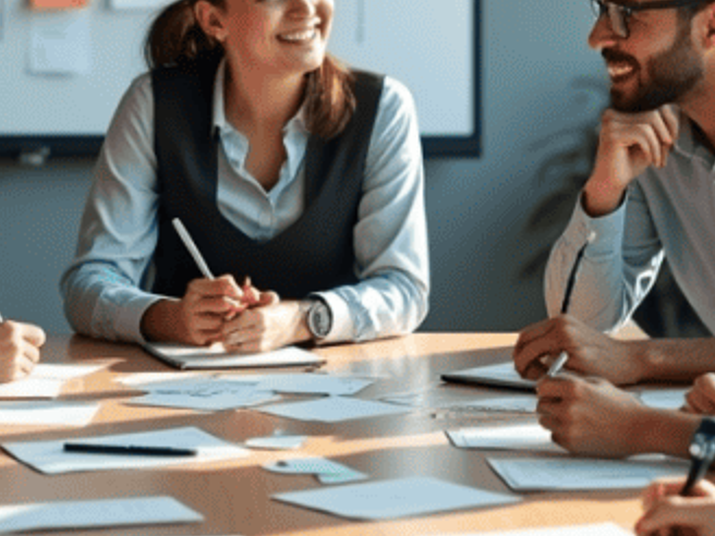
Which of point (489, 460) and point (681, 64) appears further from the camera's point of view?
point (681, 64)

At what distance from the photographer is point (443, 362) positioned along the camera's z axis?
264 cm

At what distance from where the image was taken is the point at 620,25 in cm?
288

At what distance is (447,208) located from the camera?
458 centimetres

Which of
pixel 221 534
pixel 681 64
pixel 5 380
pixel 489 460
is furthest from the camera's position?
pixel 681 64

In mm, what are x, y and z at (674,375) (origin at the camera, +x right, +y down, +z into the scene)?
(405, 137, 2421)

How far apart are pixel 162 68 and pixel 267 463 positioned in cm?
135

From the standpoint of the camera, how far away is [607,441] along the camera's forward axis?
1.96 metres

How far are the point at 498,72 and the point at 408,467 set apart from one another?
2.71 meters

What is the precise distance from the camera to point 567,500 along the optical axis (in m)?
1.77

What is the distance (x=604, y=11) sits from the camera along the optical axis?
2.91m

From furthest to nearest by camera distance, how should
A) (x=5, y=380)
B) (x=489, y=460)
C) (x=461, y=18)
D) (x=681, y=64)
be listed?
(x=461, y=18) → (x=681, y=64) → (x=5, y=380) → (x=489, y=460)

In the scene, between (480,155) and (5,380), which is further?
(480,155)

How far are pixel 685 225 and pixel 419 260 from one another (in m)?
0.43

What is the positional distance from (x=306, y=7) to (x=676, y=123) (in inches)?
24.3

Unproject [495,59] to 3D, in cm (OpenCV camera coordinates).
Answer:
(34, -51, 453)

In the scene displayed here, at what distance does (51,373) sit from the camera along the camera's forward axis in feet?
8.25

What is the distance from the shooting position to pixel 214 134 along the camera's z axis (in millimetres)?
3051

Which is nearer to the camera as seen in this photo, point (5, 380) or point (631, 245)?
point (5, 380)

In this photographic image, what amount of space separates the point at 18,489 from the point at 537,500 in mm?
495

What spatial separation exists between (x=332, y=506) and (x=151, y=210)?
4.64ft

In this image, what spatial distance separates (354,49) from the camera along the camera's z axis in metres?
4.47

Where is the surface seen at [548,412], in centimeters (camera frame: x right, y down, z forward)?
(20, 15, 200)
